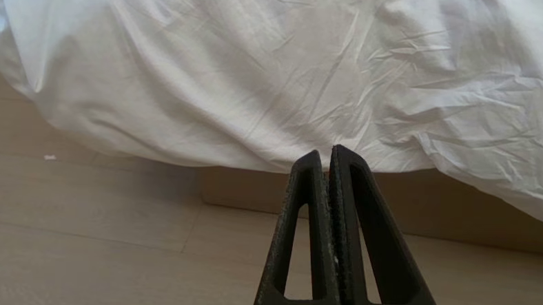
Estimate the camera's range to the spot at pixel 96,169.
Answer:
About 1.097 m.
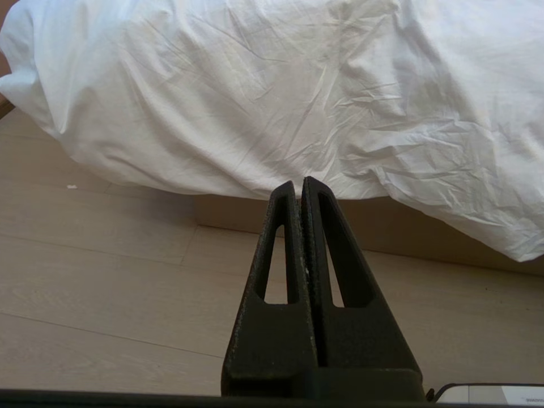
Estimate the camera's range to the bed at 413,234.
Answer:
About 0.866 m.
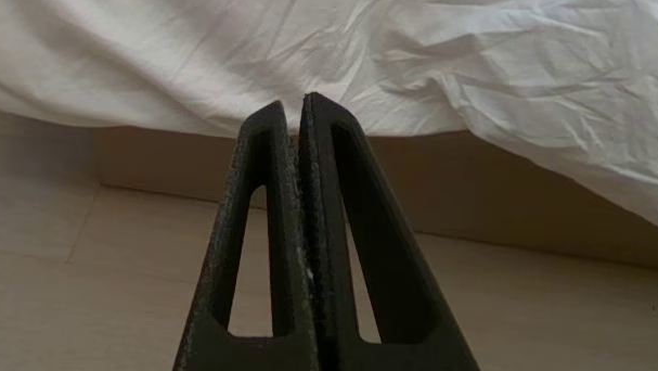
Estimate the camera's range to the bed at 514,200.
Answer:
About 0.895 m.
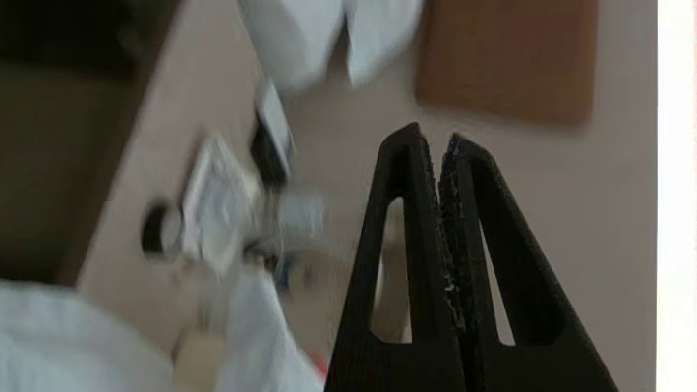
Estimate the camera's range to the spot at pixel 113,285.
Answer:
About 0.599 m.
